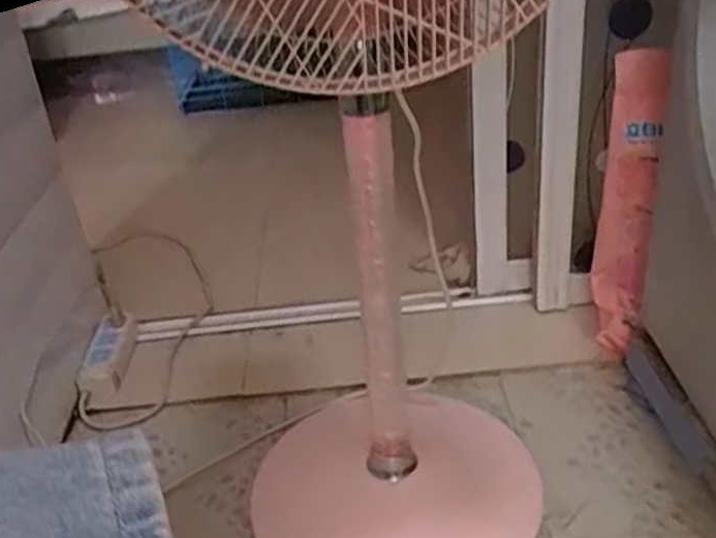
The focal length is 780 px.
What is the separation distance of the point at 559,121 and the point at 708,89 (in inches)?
15.63

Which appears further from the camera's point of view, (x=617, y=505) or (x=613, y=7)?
(x=613, y=7)

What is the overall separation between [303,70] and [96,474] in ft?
1.025

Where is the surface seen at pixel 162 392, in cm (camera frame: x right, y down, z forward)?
(-28.6, 18.1, 114.2)

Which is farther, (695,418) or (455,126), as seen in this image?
(455,126)

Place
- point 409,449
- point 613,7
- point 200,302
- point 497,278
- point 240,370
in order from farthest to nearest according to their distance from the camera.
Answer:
point 200,302
point 497,278
point 240,370
point 613,7
point 409,449

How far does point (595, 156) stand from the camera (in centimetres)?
112.3

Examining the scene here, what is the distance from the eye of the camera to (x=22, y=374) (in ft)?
3.894

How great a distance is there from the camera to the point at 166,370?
1.147 metres

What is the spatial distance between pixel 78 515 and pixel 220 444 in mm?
780

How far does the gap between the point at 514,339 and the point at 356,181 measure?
0.633 m

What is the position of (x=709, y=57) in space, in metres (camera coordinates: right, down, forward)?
(0.317, -0.191, 0.704)

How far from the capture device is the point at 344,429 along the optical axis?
92.7 cm

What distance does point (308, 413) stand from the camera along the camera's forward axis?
1012mm

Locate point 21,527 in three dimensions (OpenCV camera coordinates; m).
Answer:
(-0.104, 0.079, 0.240)

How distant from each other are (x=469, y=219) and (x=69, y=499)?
1.065m

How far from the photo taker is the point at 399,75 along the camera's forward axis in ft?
1.677

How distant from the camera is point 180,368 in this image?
1.143 metres

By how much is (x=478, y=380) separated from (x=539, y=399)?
92 millimetres

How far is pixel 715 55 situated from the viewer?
69.9cm

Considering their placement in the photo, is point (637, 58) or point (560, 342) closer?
point (637, 58)

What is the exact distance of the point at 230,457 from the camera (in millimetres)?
988

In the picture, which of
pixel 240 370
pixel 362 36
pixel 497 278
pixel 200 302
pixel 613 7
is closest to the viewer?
pixel 362 36
